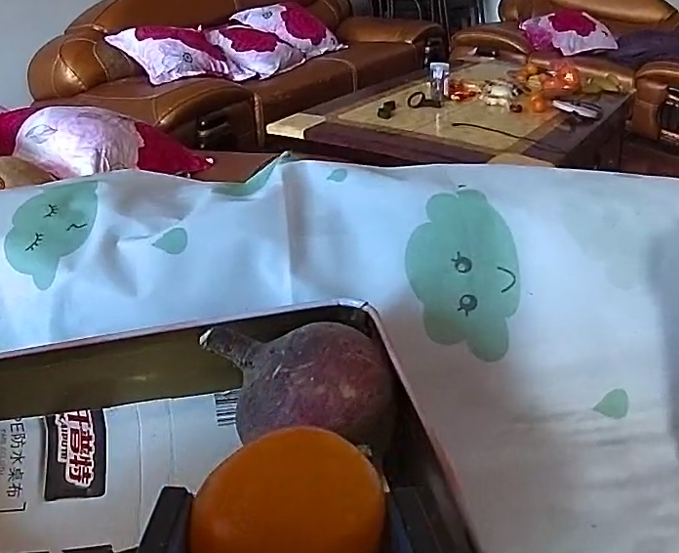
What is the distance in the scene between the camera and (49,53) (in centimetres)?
225.0

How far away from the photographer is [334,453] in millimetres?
108

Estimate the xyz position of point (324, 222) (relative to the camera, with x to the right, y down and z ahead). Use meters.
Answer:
(-0.006, -0.022, 0.238)

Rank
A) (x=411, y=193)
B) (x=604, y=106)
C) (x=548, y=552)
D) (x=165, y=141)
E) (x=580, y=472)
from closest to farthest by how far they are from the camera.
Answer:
(x=548, y=552) < (x=580, y=472) < (x=411, y=193) < (x=165, y=141) < (x=604, y=106)

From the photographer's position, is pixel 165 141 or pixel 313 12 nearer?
pixel 165 141

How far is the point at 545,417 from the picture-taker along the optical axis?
205 millimetres

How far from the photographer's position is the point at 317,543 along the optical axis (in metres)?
0.097

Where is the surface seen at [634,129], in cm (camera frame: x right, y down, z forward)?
(153.3, -79.2, 278.9)

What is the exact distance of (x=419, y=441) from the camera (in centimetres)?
14.9

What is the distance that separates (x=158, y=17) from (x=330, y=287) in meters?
2.692

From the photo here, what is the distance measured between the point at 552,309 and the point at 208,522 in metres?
0.160

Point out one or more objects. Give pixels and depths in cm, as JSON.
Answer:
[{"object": "box", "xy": [121, 361], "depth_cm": 19.1}, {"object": "round purple fruit", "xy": [313, 397], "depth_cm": 15.9}]

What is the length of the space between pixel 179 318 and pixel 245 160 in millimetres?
1404

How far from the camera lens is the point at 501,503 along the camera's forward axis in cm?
17.6

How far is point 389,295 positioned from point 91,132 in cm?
121.5

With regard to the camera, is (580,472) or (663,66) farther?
(663,66)

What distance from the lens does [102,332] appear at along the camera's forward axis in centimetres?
22.1

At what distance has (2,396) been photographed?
188 millimetres
